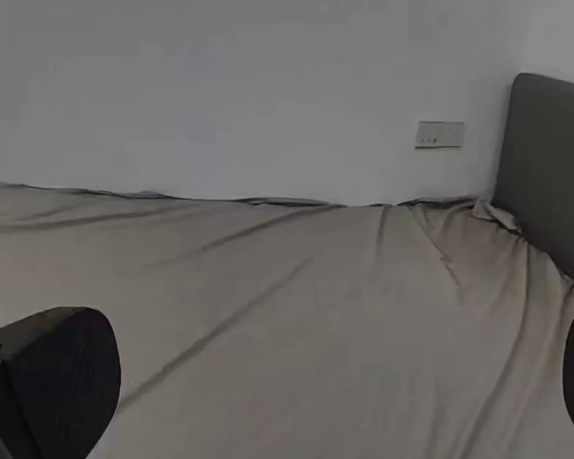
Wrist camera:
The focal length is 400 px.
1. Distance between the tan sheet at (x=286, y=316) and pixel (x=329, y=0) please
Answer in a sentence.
A straight line from the tan sheet at (x=286, y=316) to pixel (x=329, y=0) would be 888 mm long.
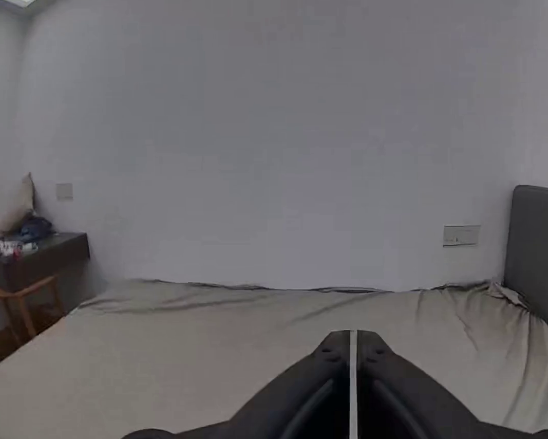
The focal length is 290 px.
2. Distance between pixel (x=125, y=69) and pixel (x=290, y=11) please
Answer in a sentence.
A straight line from pixel (x=125, y=69) to pixel (x=290, y=11) would be 888 mm long.
